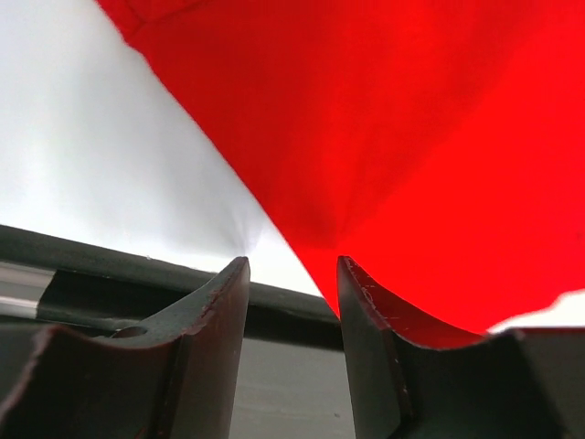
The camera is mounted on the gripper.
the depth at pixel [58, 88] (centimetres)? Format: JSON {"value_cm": 10.8}
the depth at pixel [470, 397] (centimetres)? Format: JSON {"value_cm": 4.5}
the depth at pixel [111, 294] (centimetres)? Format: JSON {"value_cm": 16.4}
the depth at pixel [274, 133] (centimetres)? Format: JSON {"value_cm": 13.0}
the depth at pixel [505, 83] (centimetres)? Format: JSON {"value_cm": 13.1}
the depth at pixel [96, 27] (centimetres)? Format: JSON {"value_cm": 10.1}
